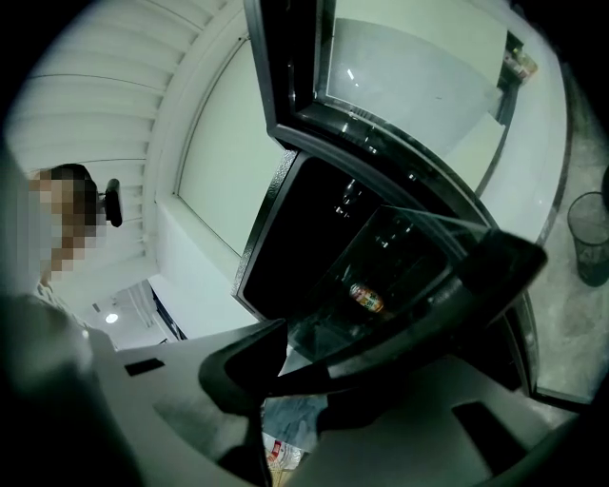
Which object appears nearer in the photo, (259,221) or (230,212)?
(259,221)

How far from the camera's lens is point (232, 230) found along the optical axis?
3.339ft

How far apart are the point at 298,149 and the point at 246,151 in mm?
876

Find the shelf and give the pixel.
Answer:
[410,239]

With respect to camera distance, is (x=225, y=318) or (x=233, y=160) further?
(x=225, y=318)

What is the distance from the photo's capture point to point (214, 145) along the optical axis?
861 millimetres

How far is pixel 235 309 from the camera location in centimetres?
93.3

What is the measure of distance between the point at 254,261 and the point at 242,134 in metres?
0.980

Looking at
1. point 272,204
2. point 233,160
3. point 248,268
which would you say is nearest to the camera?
point 272,204

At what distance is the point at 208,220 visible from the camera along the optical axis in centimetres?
109.1

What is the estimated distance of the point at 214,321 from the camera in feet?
3.780

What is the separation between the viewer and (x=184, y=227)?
38.26 inches

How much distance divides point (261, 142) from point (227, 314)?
124.7 cm

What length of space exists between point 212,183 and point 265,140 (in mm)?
567

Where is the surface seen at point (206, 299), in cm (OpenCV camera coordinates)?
(-87.1, 46.5, 109.0)

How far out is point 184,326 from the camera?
178.1 cm

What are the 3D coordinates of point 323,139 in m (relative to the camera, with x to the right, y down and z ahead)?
(0.015, -0.087, 0.099)

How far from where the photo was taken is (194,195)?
3.560ft
